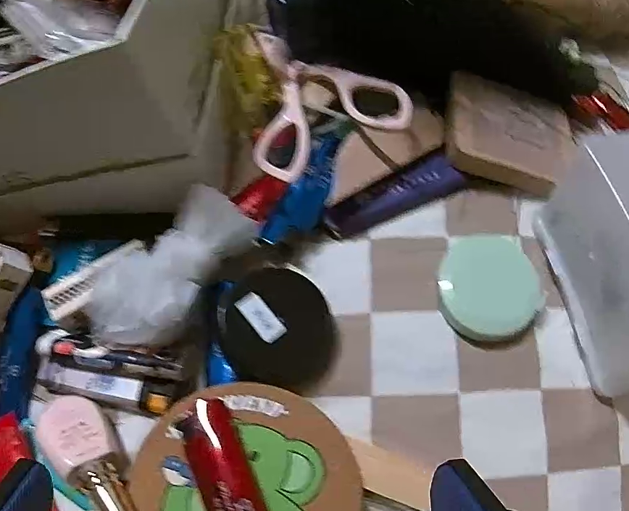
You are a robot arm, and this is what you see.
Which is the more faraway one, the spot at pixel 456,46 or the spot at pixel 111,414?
the spot at pixel 456,46

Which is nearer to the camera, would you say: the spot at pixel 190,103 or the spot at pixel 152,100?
the spot at pixel 152,100

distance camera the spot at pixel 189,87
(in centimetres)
about 18.7 centimeters

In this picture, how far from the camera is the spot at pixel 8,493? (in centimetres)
about 7.0 centimeters

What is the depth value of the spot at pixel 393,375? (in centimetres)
about 18.8 centimeters

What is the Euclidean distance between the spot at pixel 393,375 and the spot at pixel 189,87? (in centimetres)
about 15.6 centimeters

